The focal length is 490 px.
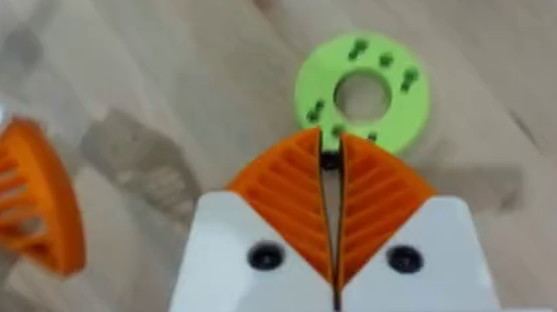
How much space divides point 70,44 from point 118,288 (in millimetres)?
172

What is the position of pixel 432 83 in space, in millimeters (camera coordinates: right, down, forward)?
(106, -50, 328)

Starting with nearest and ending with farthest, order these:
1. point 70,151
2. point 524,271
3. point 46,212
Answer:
point 46,212 < point 524,271 < point 70,151

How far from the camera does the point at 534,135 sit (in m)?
0.321

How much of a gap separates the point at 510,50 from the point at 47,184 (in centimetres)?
29.4

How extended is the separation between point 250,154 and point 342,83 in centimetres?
8.0

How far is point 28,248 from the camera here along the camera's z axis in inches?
7.06

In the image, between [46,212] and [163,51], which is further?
[163,51]

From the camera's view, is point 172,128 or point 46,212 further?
point 172,128

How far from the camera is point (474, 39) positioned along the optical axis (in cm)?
32.7

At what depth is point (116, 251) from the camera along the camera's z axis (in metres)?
0.346

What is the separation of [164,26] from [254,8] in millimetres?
64

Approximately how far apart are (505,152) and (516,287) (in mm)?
91

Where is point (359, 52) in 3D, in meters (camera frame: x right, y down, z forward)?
(0.054, -0.069, 0.319)

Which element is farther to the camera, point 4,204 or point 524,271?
point 524,271

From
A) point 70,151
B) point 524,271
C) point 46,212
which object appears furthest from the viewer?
point 70,151

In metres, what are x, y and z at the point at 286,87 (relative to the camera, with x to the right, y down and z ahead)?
(0.006, -0.048, 0.338)

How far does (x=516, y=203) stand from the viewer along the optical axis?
32.1cm

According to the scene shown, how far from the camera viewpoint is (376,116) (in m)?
0.329

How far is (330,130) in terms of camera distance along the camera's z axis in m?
0.314

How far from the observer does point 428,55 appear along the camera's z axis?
329mm

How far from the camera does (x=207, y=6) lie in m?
0.345

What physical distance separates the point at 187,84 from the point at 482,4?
0.214 m
